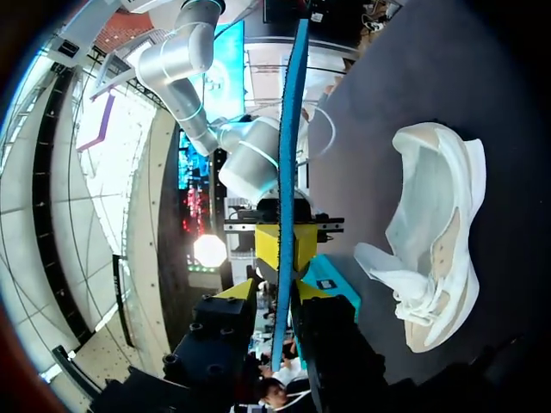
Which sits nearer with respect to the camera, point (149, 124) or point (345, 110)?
point (345, 110)

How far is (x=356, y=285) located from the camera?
0.434 m

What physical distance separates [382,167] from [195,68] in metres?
0.455

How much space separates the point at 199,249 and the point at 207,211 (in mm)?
1813

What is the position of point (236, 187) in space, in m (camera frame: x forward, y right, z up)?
(0.366, -0.077, 0.048)

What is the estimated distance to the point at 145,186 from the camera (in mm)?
5015

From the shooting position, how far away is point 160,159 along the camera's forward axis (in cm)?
523.9

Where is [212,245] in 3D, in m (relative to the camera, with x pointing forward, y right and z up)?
(5.102, -1.825, -1.034)

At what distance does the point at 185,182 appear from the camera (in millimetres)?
6015

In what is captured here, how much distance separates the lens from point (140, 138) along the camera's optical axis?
457.3cm

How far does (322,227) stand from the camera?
0.630 feet

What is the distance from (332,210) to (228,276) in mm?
7252

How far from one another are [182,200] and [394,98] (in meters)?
6.870

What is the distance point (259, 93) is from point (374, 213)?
4.077 meters

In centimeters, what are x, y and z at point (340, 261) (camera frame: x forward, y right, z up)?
(56.5, 22.2, -17.2)

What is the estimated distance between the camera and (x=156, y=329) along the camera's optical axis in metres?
4.259

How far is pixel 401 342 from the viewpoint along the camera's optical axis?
0.208m

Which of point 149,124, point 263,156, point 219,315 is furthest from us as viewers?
point 149,124

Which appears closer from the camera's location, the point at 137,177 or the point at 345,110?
the point at 345,110

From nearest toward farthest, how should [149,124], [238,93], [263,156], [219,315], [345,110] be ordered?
[219,315] → [263,156] → [345,110] → [238,93] → [149,124]

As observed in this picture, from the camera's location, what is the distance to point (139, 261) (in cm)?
486.8

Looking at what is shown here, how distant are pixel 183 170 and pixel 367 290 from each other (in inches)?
266.17
